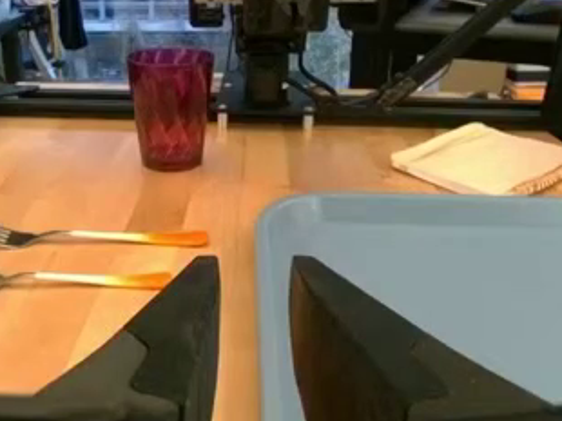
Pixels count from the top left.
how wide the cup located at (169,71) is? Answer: It's about 7.4 cm across.
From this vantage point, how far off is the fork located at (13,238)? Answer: That's 48.1 cm.
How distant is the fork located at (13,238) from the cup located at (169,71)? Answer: 21.6 cm or so.
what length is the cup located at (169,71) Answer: My estimate is 12.5 cm.
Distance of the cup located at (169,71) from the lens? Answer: It's about 57.1 cm away.
